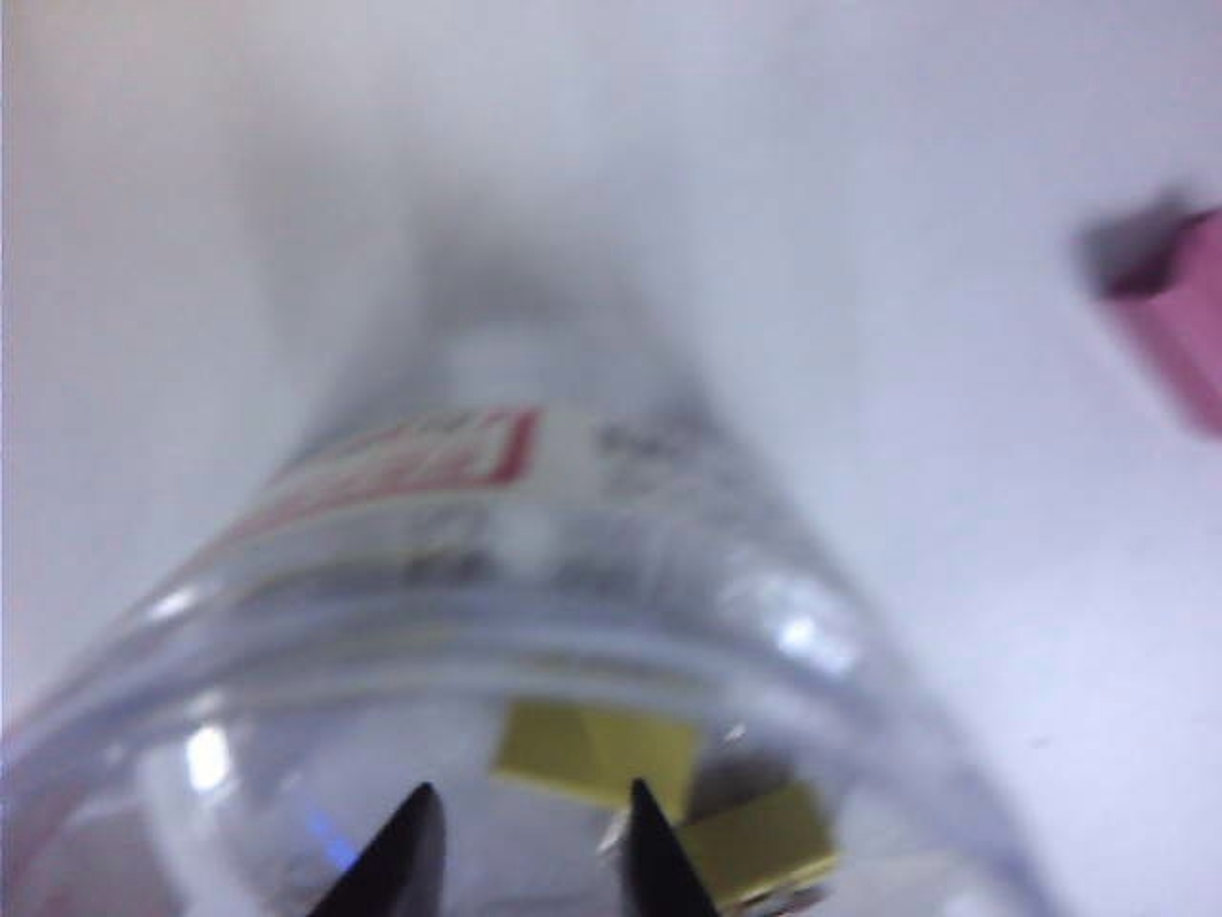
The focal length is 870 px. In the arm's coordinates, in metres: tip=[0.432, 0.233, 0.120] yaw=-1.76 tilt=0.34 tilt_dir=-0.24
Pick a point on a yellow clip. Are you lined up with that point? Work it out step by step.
Yellow clip: at (575, 749)
Where the gripper would land: (556, 691)
Gap right in the picture ≈ 0.002 m
Gap up in the picture ≈ -0.007 m
Picture right, in the arm's axes = (cos(yaw), sin(yaw)) = (cos(-1.76), sin(-1.76)) = (-0.188, -0.982)
Picture up, in the arm's axes = (-sin(yaw), cos(yaw)) = (0.982, -0.188)
Move = gap right × picture right + gap up × picture up = 0.002 × (-0.188, -0.982) + (-0.007) × (0.982, -0.188) = (-0.007, -0.001) m
New position = tip + move = (0.432, 0.233) + (-0.007, -0.001) = (0.425, 0.232) m
Distance to move = √((-0.007)² + (-0.001)²) = 0.007 m
Lined up (within 0.02 m)? 0.007 < 0.02, so yes
